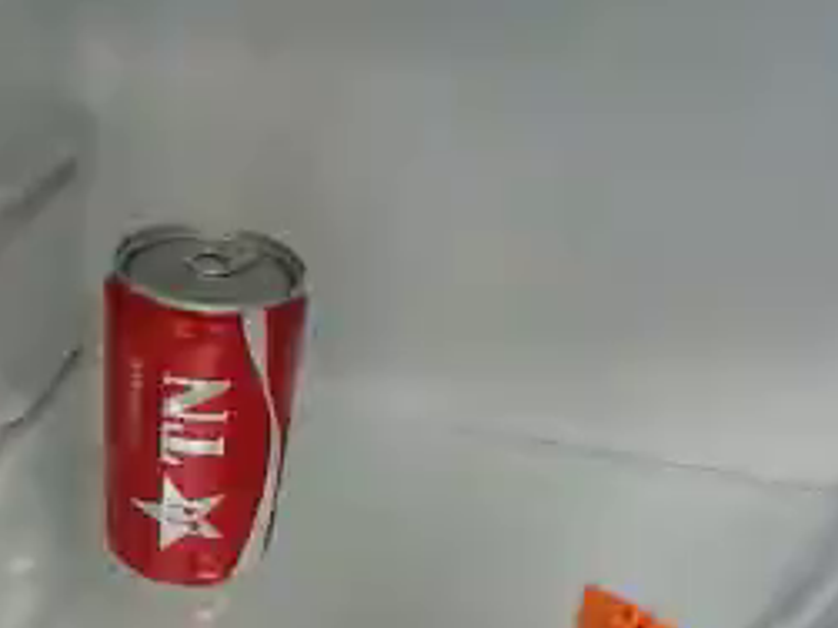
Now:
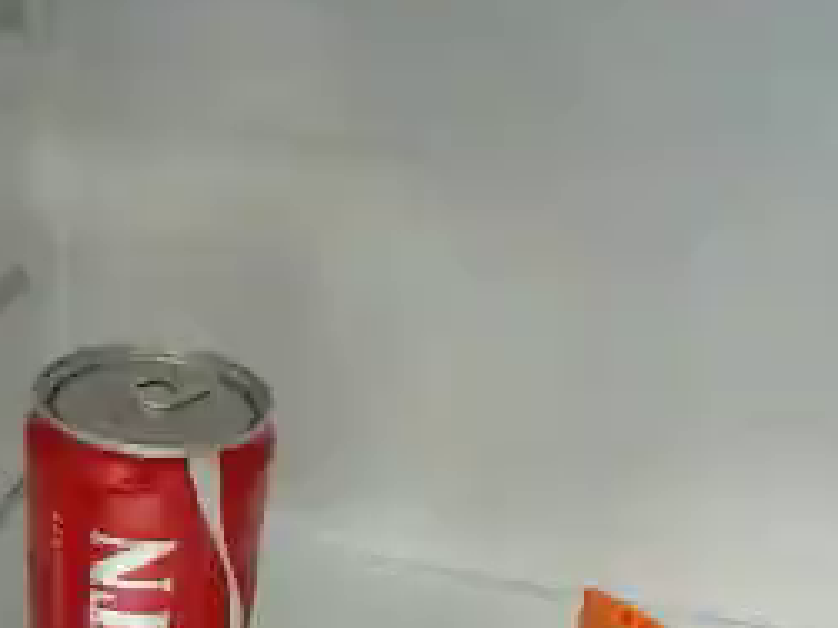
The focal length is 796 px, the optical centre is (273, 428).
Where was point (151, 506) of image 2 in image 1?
[210, 352]
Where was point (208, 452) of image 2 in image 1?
[256, 309]
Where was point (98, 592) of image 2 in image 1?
[167, 423]
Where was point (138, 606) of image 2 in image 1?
[200, 434]
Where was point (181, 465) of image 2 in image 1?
[236, 320]
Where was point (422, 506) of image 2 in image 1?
[428, 368]
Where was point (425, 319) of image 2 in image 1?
[434, 198]
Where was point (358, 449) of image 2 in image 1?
[372, 318]
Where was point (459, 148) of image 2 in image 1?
[467, 39]
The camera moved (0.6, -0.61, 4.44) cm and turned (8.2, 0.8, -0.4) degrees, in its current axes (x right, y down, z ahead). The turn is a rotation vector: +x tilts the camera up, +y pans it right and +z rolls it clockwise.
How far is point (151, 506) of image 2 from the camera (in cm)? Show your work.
Same point in image 1: (210, 352)
Lens distortion: small
Corrected for the turn = (210, 352) rotated by (-8.2, -0.8, 0.4) degrees = (199, 466)
Shift in x = 199 - 151 = 48 px
Pixels from centre = 199 - 273 = -74 px
Depth = (focal length × move right - pixels from centre × move ahead) / shift = (796 × 0.6 - (-74) × 4.44) / 48 = (477.6 - (-328.56)) / 48 = 806.16 / 48 = 16.8 cm
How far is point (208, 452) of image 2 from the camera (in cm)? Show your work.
Same point in image 1: (256, 309)
Lens distortion: small
Corrected for the turn = (256, 309) rotated by (-8.2, -0.8, 0.4) degrees = (246, 424)
Shift in x = 246 - 208 = 38 px
Pixels from centre = 246 - 273 = -27 px
Depth = (focal length × move right - pixels from centre × move ahead) / shift = (796 × 0.6 - (-27) × 4.44) / 38 = (477.6 - (-119.88)) / 38 = 597.48 / 38 = 15.7 cm
